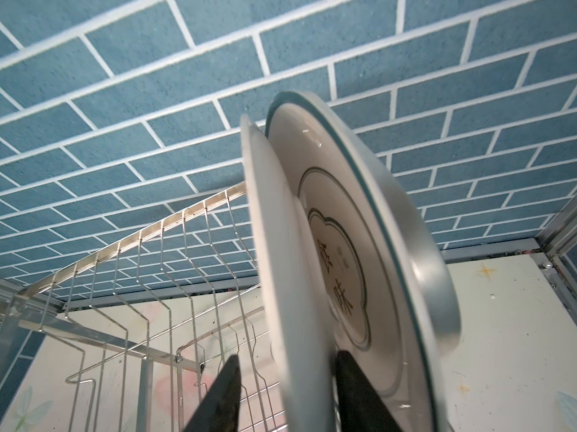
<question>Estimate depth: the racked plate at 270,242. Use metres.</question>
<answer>0.070</answer>
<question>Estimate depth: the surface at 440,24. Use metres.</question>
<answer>0.225</answer>
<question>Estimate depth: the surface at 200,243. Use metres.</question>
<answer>0.480</answer>
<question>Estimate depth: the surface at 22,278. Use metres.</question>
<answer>0.567</answer>
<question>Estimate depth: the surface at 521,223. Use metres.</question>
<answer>0.454</answer>
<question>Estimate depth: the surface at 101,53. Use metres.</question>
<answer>0.230</answer>
